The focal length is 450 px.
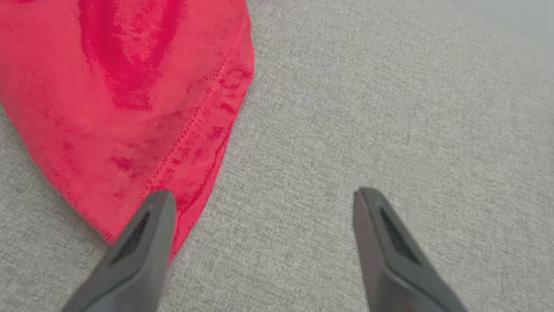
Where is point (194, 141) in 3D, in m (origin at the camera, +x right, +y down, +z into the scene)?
(-0.032, -0.006, 0.172)

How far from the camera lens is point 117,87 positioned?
0.17 metres

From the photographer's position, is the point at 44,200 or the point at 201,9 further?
the point at 201,9

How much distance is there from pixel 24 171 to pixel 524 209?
0.721 ft

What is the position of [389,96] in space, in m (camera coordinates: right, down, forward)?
(0.060, -0.032, 0.245)

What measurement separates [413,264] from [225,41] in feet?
0.48

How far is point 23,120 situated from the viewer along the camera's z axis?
0.15 metres

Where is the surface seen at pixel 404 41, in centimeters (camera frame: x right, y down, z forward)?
(8.3, -7.5, 29.9)

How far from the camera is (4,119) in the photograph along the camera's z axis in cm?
16.6

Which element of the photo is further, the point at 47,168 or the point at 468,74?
the point at 468,74

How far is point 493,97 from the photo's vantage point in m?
0.28

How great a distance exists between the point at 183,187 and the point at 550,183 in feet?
0.64

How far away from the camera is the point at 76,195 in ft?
0.46

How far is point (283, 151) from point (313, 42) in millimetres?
92

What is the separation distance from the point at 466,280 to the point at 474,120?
0.11 meters

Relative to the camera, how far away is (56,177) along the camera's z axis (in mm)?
140

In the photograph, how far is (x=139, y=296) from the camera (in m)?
0.08

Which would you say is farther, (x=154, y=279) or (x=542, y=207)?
(x=542, y=207)

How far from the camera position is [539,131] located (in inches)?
10.72

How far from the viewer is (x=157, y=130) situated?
154 millimetres

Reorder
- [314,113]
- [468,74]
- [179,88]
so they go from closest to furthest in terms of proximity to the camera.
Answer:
[179,88], [314,113], [468,74]

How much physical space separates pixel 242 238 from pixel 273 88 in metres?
0.09

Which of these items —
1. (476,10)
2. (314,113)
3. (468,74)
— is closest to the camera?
(314,113)
